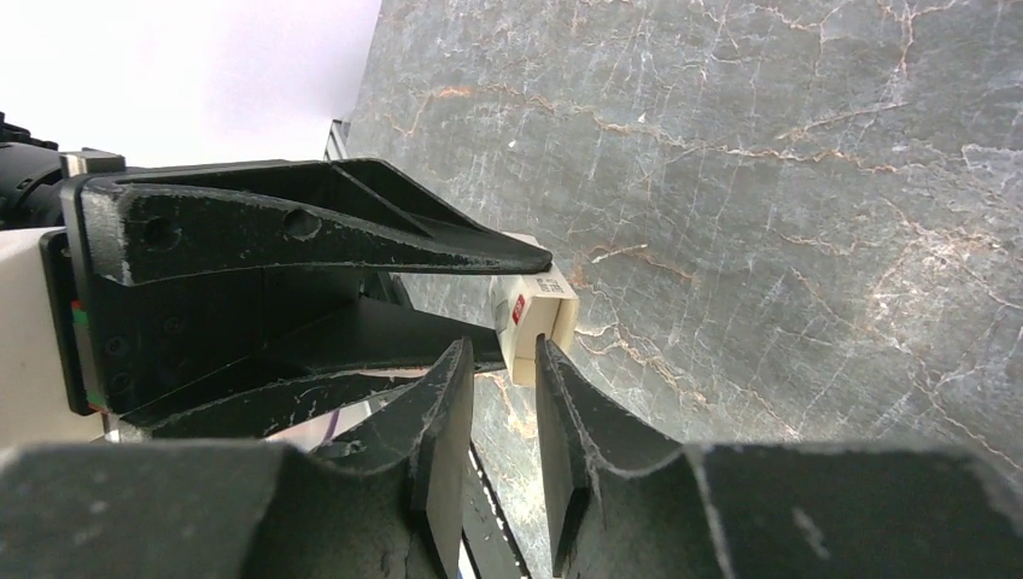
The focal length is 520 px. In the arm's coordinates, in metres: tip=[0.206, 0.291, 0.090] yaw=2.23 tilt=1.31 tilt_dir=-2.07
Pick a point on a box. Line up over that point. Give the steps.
Box: pixel (535, 300)
Spot straight below the gripper: (688, 360)
Error right in the picture: about 0.004 m
Error up in the picture: about 0.015 m
Picture right, in the arm's axes = (cos(yaw), sin(yaw)) = (cos(2.23), sin(2.23)) = (-0.612, 0.790)
Picture up, in the arm's axes = (-sin(yaw), cos(yaw)) = (-0.790, -0.612)
Move = error right * picture right + error up * picture up = 0.004 * (-0.612, 0.790) + 0.015 * (-0.790, -0.612) = (-0.014, -0.006) m
Goal = tip + move = (0.206, 0.291) + (-0.014, -0.006) = (0.192, 0.285) m
Distance to move = sqrt((-0.014)^2 + (-0.006)^2) = 0.015 m
Lined up before moving (within 0.02 m)? 0.015 < 0.02, so yes
